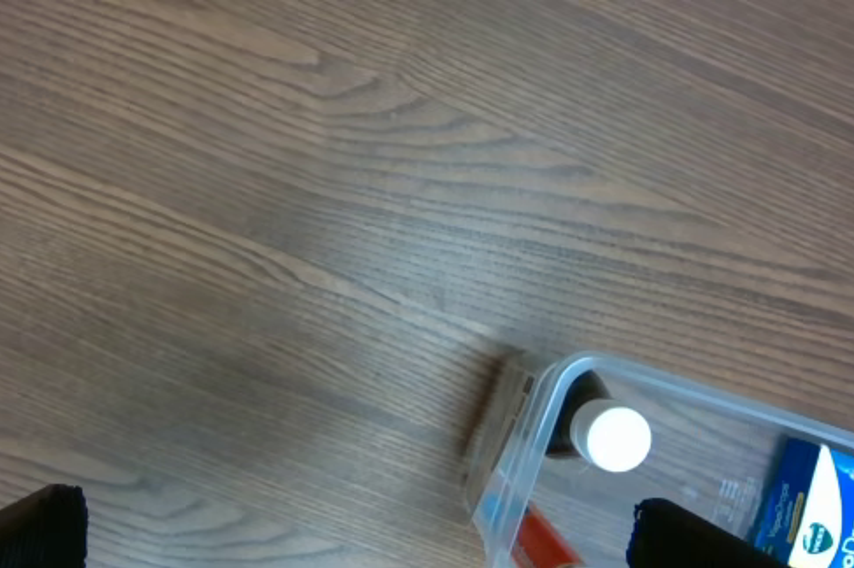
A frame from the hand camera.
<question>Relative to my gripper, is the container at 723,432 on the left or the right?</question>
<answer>Right, that's it.</answer>
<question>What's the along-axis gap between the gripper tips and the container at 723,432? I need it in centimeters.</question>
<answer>Estimated 23.6cm.</answer>
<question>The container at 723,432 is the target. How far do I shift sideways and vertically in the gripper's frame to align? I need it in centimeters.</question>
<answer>You'd move 24.6cm to the right and 16.3cm down.</answer>
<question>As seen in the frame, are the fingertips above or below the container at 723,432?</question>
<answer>The fingertips appear below the container at 723,432 in the frame.</answer>
